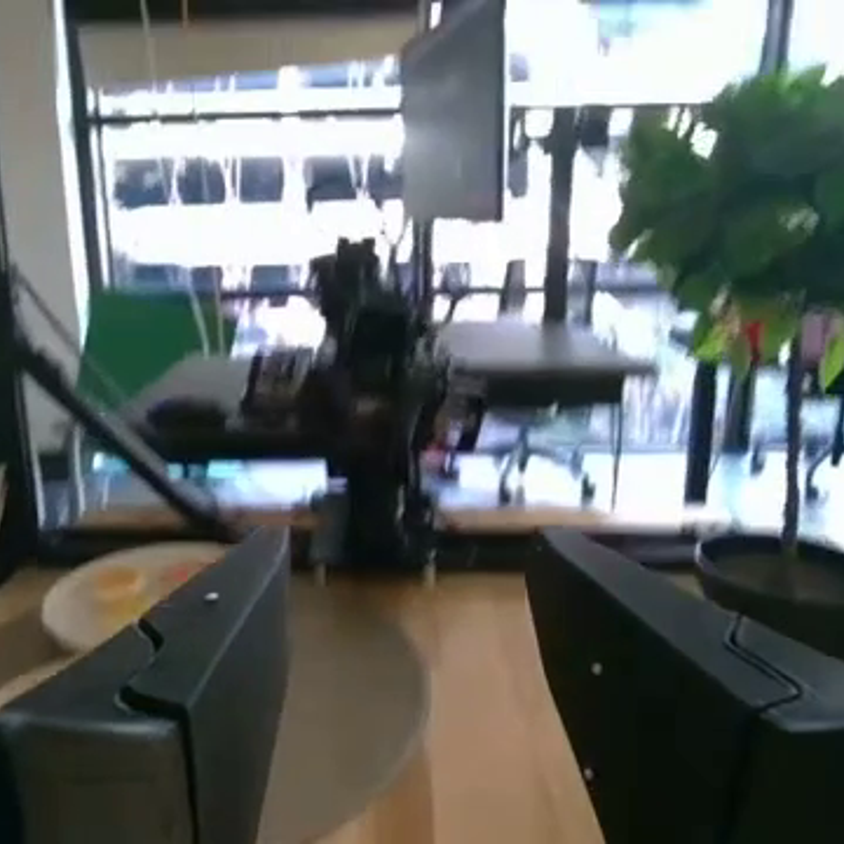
move needed by the fingertips to reach the potted plant near (814,188), gripper frame
Measure in centimeters. Tell me briefly.
Answer:
Go 24.5 cm to the right, 3.2 cm up and 34.1 cm forward.
